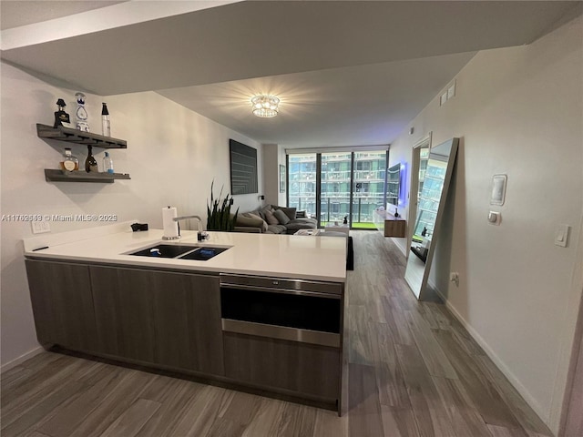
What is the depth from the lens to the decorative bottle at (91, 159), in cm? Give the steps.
Edges: (91, 145), (91, 172)
Physical size across the line of sight ≈ 23.5 cm
Size in pixels = 172 - 145 = 27 px
Focal length ≈ 240 px
Depth = focal length × physical size / size in pixels = 240 × 23.5 / 27 = 208.9 cm
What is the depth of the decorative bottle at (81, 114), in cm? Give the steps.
Edges: (81, 92), (82, 131)
Physical size across the line of sight ≈ 31.8 cm
Size in pixels = √((82 - 81)² + (131 - 92)²) = 39 px
Depth = focal length × physical size / size in pixels = 240 × 31.8 / 39 = 195.7 cm
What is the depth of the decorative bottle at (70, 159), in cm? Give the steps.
Edges: (69, 147), (69, 171)
Physical size across the line of sight ≈ 19.4 cm
Size in pixels = 171 - 147 = 24 px
Depth = focal length × physical size / size in pixels = 240 × 19.4 / 24 = 194.0 cm
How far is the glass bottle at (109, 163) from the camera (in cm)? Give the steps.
Edges: (105, 151), (109, 173)
Physical size across the line of sight ≈ 20.4 cm
Size in pixels = √((109 - 105)² + (173 - 151)²) = 22 px
Depth = focal length × physical size / size in pixels = 240 × 20.4 / 22 = 222.5 cm
